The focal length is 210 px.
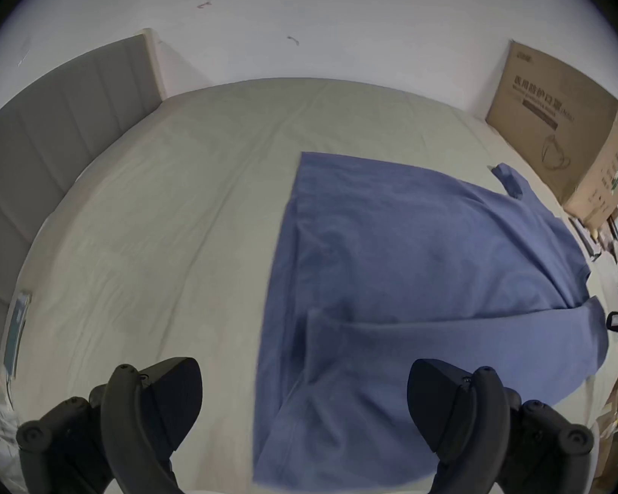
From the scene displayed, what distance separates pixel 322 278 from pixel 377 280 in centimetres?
5.0

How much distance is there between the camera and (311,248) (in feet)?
0.667

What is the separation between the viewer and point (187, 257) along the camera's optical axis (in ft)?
0.649

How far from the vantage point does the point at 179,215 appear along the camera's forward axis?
9.13 inches

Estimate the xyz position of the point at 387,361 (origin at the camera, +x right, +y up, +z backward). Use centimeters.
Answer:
(6.2, -8.8, -14.4)

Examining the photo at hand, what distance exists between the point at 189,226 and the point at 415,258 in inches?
9.67

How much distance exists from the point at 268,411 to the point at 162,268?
6.73 inches

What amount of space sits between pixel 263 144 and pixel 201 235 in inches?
7.65

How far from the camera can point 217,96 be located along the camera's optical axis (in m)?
0.547

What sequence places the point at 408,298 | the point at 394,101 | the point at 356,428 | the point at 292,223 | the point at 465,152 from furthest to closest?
the point at 394,101 > the point at 465,152 > the point at 292,223 > the point at 408,298 > the point at 356,428

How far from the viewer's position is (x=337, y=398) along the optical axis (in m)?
0.128

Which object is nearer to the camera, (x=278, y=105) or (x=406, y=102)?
(x=278, y=105)

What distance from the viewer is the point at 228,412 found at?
120 millimetres

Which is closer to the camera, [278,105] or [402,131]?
[402,131]

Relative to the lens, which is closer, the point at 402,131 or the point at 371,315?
the point at 371,315

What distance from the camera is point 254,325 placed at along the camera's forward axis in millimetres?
163

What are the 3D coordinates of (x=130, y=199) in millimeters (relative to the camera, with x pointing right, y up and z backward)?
(-277, 80, -254)

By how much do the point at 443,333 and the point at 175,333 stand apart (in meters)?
0.235

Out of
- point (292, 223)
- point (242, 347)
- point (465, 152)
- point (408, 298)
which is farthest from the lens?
point (465, 152)

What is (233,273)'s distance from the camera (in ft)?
0.623

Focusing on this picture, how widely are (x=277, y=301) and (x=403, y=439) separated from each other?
0.154m

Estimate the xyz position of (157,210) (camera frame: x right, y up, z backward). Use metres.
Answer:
(-0.201, 0.052, -0.237)

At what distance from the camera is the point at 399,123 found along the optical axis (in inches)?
16.50
